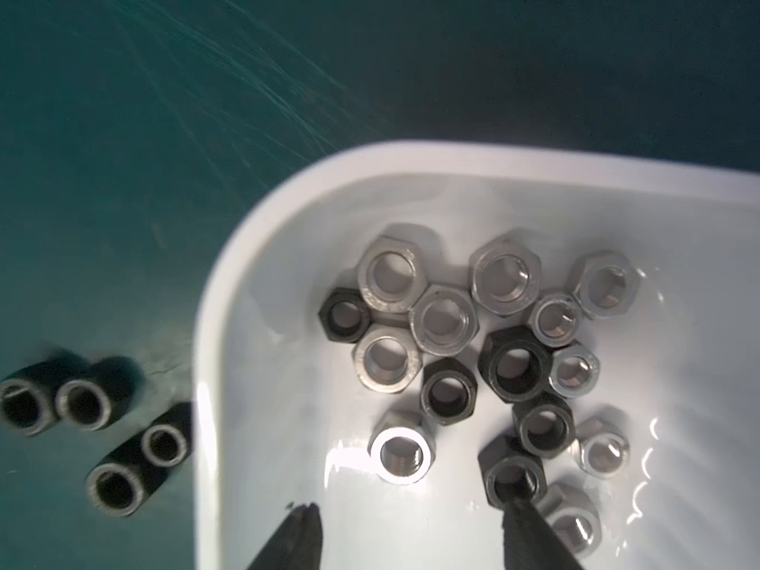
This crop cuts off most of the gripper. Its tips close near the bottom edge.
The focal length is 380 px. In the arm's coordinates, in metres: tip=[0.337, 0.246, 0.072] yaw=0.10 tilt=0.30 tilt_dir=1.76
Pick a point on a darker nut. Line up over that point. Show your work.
Darker nut: at (450, 387)
Spot straight below the gripper: (407, 443)
Gap right in the image ≈ 0.017 m
Gap up in the image ≈ 0.021 m
Image right, in the arm's axes = (cos(yaw), sin(yaw)) = (cos(0.10), sin(0.10)) = (0.995, 0.100)
Image up, in the arm's axes = (-sin(yaw), cos(yaw)) = (-0.100, 0.995)
Move = gap right × image right + gap up × image up = 0.017 × (0.995, 0.100) + 0.021 × (-0.100, 0.995) = (0.015, 0.023) m
New position = tip + move = (0.337, 0.246) + (0.015, 0.023) = (0.352, 0.269) m
Distance to move = √(0.015² + 0.023²) = 0.027 m
Lined up before the move (within 0.02 m)? 0.027 ≥ 0.02, so no
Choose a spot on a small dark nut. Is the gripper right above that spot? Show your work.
Small dark nut: at (344, 312)
Spot straight below the gripper: (407, 443)
Gap right in the image ≈ -0.022 m
Gap up in the image ≈ 0.047 m
Image right, in the arm's axes = (cos(yaw), sin(yaw)) = (cos(0.10), sin(0.10)) = (0.995, 0.100)
Image up, in the arm's axes = (-sin(yaw), cos(yaw)) = (-0.100, 0.995)
Move = gap right × image right + gap up × image up = -0.022 × (0.995, 0.100) + 0.047 × (-0.100, 0.995) = (-0.027, 0.045) m
New position = tip + move = (0.337, 0.246) + (-0.027, 0.045) = (0.310, 0.291) m
Distance to move = √((-0.027)² + 0.045²) = 0.052 m
Lined up (within 0.02 m)? 0.052 ≥ 0.02, so no
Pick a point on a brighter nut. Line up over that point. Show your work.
Brighter nut: at (390, 269)
Spot straight below the gripper: (407, 443)
Gap right in the image ≈ -0.006 m
Gap up in the image ≈ 0.063 m
Image right, in the arm's axes = (cos(yaw), sin(yaw)) = (cos(0.10), sin(0.10)) = (0.995, 0.100)
Image up, in the arm's axes = (-sin(yaw), cos(yaw)) = (-0.100, 0.995)
Move = gap right × image right + gap up × image up = -0.006 × (0.995, 0.100) + 0.063 × (-0.100, 0.995) = (-0.012, 0.062) m
New position = tip + move = (0.337, 0.246) + (-0.012, 0.062) = (0.325, 0.308) m
Distance to move = √((-0.012)² + 0.062²) = 0.063 m
Lined up before the move (within 0.02 m)? 0.063 ≥ 0.02, so no
